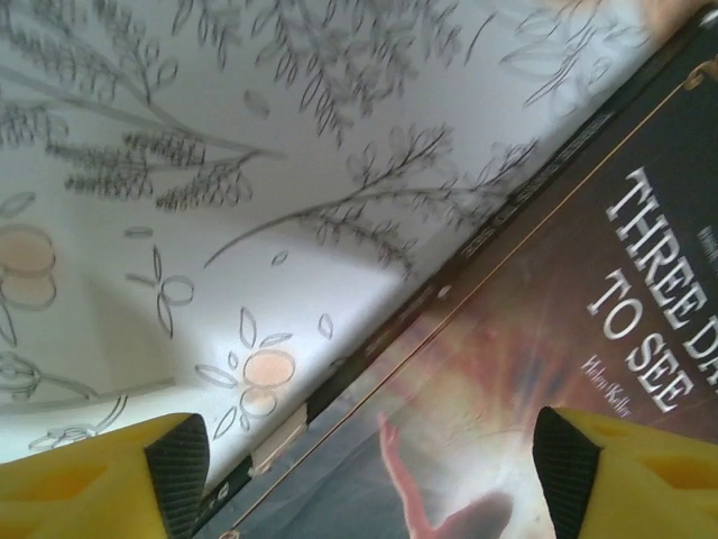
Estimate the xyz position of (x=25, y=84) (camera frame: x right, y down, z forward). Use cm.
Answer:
(-6.0, -3.3, 7.7)

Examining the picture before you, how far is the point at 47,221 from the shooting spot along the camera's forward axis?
0.09 meters

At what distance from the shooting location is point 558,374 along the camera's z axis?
13.1 cm

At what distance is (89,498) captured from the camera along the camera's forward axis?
59 millimetres

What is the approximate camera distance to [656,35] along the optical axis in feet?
0.37

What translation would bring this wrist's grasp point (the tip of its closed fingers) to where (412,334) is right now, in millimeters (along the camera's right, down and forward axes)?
(11, -18, 19)

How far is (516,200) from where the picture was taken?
115 mm

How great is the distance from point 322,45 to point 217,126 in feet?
0.09

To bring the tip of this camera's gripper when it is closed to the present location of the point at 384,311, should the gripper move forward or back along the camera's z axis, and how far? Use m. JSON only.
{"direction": "forward", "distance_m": 0.022}

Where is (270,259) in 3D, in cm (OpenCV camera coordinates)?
(-2.1, -0.2, 10.1)

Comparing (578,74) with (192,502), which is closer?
(192,502)

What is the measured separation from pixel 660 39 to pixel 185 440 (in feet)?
0.49

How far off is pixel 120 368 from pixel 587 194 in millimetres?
122

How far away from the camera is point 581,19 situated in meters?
0.10

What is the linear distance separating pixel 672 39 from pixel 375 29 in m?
0.08

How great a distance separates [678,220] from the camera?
0.12 m

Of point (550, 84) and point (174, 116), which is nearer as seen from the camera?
point (174, 116)

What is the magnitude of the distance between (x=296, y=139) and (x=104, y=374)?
6.8 cm

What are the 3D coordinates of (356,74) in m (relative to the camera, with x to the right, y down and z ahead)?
(-0.001, -0.042, 0.093)

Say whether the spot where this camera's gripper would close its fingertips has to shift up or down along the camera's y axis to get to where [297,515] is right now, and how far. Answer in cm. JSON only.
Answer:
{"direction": "down", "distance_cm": 3.5}

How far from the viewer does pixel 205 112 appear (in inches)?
3.42

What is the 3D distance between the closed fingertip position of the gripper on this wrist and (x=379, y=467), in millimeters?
37

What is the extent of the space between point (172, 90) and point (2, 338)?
6.2 centimetres

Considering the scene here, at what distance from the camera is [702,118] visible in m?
0.12
